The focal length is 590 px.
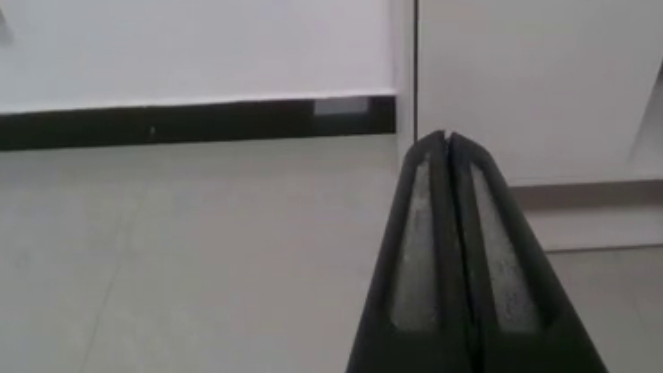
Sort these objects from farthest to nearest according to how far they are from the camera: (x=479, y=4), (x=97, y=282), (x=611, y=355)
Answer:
(x=97, y=282) > (x=611, y=355) > (x=479, y=4)

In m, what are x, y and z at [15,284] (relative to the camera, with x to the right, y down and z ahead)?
(-0.448, 0.139, 0.877)

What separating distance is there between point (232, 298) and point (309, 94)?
14.30 inches

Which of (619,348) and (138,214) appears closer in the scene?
(619,348)

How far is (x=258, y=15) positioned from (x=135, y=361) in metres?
0.52

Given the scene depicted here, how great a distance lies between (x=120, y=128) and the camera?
1.03 meters

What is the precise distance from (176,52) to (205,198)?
0.765ft

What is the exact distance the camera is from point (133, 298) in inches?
33.08

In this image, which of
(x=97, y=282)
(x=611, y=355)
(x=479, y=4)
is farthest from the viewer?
(x=97, y=282)

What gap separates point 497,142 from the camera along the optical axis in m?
0.67

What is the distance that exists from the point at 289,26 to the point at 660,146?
569 millimetres

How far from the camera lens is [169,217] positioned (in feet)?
3.06

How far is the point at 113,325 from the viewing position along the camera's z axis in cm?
81.4

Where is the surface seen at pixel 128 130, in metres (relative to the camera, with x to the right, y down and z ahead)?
(-0.344, -0.097, 1.029)

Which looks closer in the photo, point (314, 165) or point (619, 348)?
point (619, 348)

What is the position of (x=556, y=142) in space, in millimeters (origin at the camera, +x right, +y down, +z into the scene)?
(268, -53, 671)

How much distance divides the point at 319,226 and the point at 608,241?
1.414 feet

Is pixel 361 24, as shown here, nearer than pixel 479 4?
No

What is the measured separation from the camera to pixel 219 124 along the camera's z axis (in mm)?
1020

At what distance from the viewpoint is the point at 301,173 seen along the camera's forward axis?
96.9 cm

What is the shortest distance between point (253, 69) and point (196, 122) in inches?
5.67

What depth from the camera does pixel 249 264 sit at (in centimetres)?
86.0

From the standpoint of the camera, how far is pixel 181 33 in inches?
36.15
